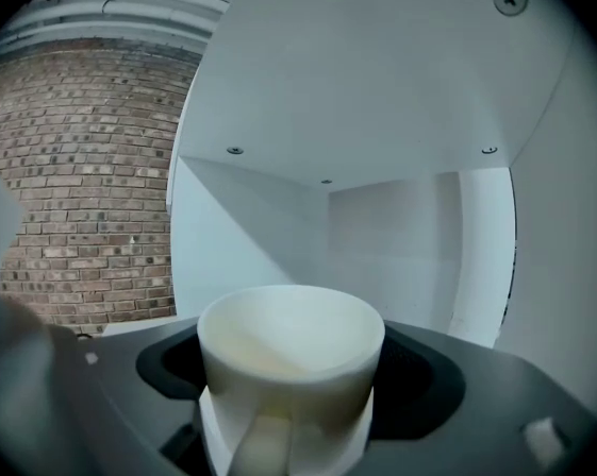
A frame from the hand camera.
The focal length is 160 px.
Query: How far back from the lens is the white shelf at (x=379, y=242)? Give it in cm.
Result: Around 28.1 cm
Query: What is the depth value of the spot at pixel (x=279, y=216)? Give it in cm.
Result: Around 20.8 cm
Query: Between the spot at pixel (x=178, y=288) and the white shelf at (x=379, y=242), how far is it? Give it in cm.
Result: Around 30.9 cm
